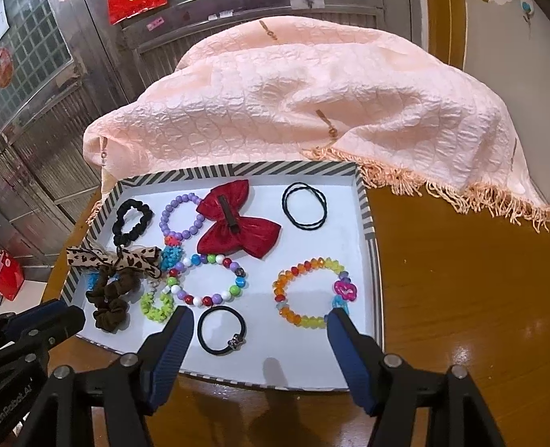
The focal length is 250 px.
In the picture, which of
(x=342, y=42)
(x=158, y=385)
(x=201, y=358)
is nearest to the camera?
(x=158, y=385)

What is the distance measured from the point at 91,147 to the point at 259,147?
284 millimetres

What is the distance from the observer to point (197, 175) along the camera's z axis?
29.9 centimetres

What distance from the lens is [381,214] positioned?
10.31 inches

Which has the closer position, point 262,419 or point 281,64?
point 262,419

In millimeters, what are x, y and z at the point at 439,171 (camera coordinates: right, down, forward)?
(220, -74, 271)

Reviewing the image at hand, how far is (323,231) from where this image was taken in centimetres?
25.0

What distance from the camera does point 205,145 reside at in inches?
13.95

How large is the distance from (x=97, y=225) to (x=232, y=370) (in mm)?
255

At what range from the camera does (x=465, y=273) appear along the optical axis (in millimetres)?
199

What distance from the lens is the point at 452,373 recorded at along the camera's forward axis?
2.27 inches

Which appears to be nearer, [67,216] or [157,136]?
[157,136]

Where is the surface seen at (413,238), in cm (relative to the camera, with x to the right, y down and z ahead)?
(15.0, 1.3, 23.6)

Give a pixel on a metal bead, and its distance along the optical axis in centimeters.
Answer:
(236, 341), 18.6 centimeters

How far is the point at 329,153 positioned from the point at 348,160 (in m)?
0.027

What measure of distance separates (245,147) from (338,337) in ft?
1.035

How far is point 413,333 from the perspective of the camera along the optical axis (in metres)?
0.174

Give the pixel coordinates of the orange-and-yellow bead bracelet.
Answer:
(311, 292)

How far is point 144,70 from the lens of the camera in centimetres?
50.4
